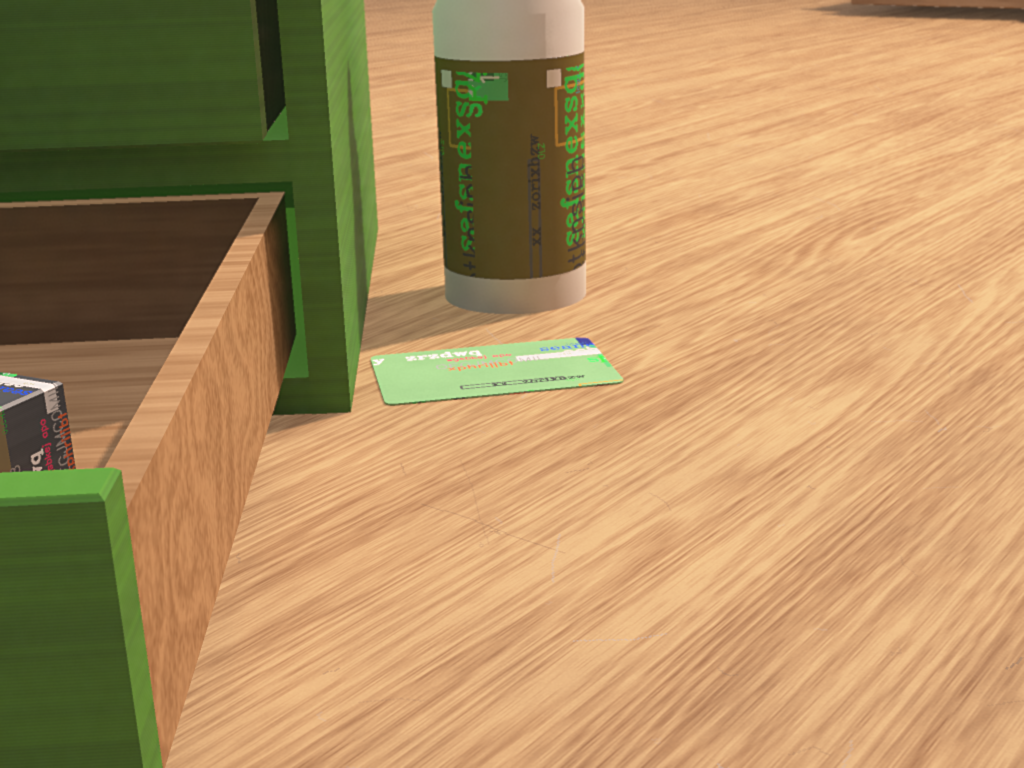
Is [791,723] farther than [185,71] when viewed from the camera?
No

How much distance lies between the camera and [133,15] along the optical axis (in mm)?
393

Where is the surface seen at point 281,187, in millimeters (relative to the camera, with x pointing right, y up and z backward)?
(-122, 104, -699)

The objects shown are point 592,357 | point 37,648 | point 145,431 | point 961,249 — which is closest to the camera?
point 37,648

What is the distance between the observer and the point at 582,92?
0.546 m

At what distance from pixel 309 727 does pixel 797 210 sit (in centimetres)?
51.7

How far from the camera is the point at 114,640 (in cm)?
21.2

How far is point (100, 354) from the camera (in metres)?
0.467

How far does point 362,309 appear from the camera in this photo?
541 mm

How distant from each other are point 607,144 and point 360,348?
46.7 cm

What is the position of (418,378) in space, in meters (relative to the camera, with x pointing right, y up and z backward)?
(-0.034, 0.002, -0.480)

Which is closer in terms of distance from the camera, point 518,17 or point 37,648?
point 37,648

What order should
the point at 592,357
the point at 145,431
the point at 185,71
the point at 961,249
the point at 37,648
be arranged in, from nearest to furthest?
the point at 37,648 → the point at 145,431 → the point at 185,71 → the point at 592,357 → the point at 961,249

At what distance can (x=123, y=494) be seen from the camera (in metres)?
0.215

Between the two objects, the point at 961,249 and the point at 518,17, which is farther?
the point at 961,249

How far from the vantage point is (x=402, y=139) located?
38.68 inches

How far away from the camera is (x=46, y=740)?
217 mm

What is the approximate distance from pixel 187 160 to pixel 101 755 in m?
0.244

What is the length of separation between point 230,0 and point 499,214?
17.4 cm

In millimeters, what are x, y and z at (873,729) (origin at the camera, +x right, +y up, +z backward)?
(75, -71, -272)

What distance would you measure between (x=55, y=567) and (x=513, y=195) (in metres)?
0.355

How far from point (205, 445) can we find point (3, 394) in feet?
0.269

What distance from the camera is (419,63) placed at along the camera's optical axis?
1.458 m
